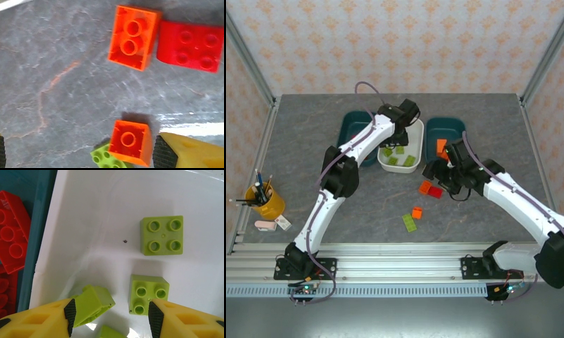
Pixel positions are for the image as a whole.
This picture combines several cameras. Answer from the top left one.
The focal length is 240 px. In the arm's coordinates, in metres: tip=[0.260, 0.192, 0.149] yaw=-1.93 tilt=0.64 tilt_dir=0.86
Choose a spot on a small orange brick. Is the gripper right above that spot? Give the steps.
Small orange brick: at (129, 140)
Where the gripper would land: (169, 63)
Gap right in the picture ≈ -0.023 m
Gap up in the picture ≈ -0.073 m
Picture right, in the arm's axes = (cos(yaw), sin(yaw)) = (cos(-1.93), sin(-1.93)) = (-0.352, -0.936)
Picture up, in the arm's axes = (-sin(yaw), cos(yaw)) = (0.936, -0.352)
Move = gap right · picture right + gap up · picture up = -0.023 · (-0.352, -0.936) + (-0.073) · (0.936, -0.352) = (-0.060, 0.047) m
Goal = tip + move = (0.260, 0.192) + (-0.060, 0.047) = (0.200, 0.239) m
Length of the move = √((-0.060)² + 0.047²) = 0.076 m
Lined up (within 0.02 m)? 0.076 ≥ 0.02, so no
